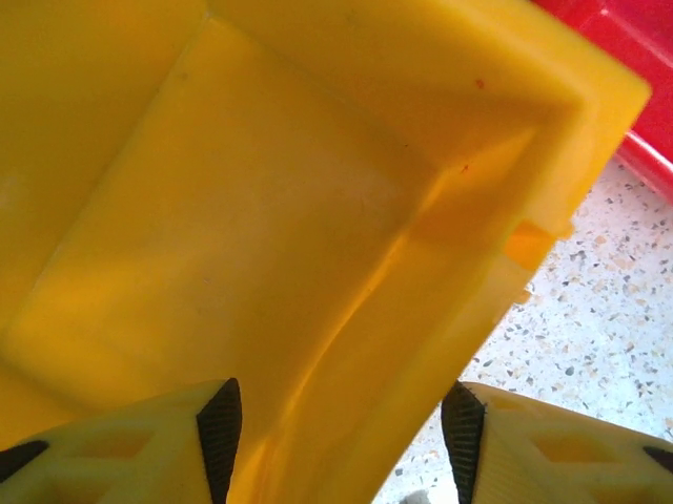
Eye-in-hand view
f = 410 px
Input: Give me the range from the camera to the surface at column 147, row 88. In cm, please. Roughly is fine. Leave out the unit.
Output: 14
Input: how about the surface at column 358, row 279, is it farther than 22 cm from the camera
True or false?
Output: false
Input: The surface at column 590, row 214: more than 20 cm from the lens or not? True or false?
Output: false
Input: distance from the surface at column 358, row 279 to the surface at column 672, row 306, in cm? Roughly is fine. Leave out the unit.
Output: 12
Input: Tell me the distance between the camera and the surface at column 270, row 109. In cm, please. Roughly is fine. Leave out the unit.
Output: 14
